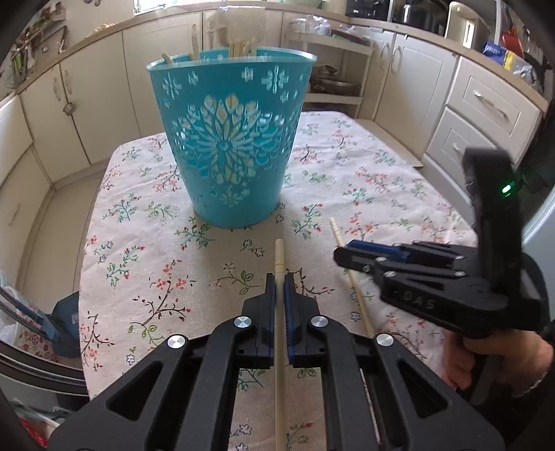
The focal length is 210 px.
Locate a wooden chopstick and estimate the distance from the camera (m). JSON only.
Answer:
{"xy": [279, 256], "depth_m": 0.141}

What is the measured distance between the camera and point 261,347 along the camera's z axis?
6.7 centimetres

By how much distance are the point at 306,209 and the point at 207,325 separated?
0.16 meters

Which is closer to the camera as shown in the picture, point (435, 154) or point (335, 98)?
point (435, 154)

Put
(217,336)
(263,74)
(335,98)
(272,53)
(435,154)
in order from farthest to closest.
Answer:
(335,98), (435,154), (272,53), (263,74), (217,336)

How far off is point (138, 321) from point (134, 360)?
0.04 metres

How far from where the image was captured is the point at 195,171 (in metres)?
0.16

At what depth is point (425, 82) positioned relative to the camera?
20.52 inches

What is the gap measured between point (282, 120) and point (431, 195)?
0.28 m

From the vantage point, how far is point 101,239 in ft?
0.60

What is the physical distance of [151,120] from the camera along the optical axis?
85.0 cm

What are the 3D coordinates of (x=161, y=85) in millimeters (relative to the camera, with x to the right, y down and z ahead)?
(-73, -90, 100)

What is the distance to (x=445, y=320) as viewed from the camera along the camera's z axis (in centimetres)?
7.8

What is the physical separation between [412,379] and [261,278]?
0.491 ft

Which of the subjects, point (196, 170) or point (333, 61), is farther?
point (333, 61)

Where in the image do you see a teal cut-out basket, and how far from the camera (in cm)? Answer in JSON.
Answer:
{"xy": [230, 138], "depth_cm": 13.0}

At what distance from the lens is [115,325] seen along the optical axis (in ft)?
0.43

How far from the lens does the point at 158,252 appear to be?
186 millimetres

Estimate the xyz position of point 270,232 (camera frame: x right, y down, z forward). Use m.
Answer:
(-0.006, 0.007, 0.215)
